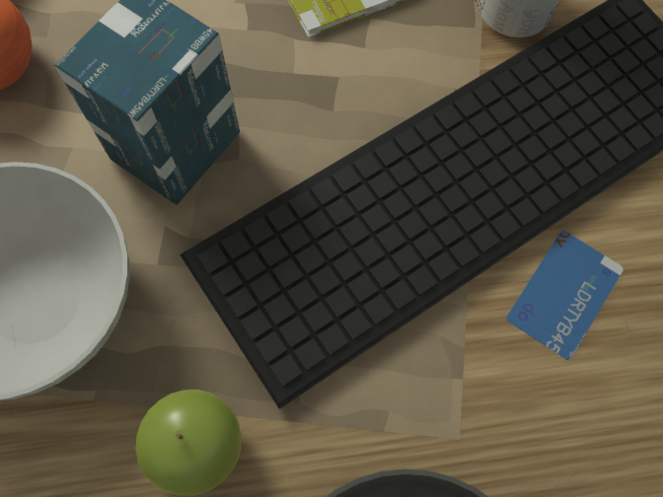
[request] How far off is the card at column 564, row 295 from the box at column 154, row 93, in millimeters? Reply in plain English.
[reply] Somewhere around 318 millimetres.
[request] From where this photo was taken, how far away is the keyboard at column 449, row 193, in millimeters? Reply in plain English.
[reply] Somewhere near 550 millimetres.
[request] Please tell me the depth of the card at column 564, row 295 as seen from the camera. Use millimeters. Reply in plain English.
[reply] Around 542 millimetres.
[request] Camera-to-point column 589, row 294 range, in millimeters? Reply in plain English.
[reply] Estimated at 542 millimetres.
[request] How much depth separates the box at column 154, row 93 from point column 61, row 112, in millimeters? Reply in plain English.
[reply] By about 139 millimetres.
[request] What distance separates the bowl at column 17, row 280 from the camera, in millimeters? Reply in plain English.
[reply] It's roughly 537 millimetres from the lens.
